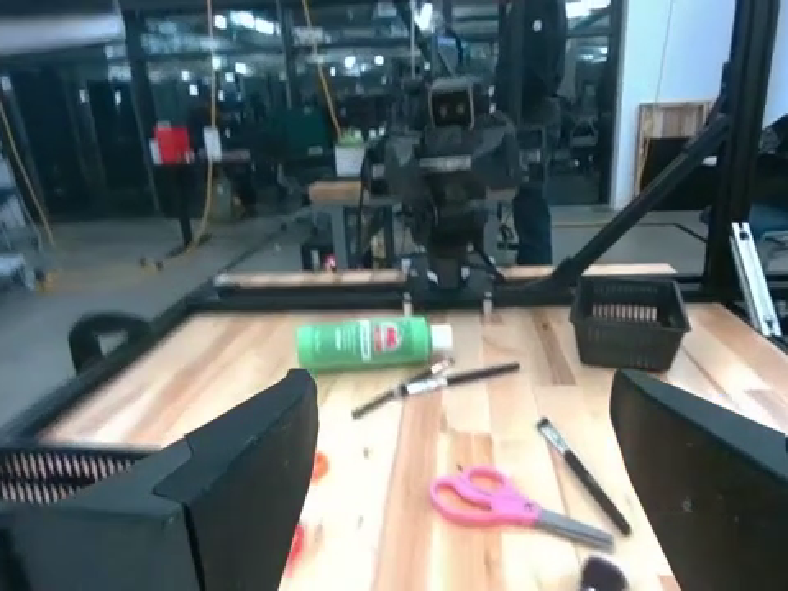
Q: Can I get the width of the green bottle at (381, 342)?
A: 51 millimeters
Q: How far away from the viewer does the green bottle at (381, 342) sit?
A: 550 millimeters
Q: What's the biggest dimension of the green bottle at (381, 342)?
A: 162 millimeters
Q: How much distance separates the camera from the white cap at (440, 329)?
A: 572 millimeters
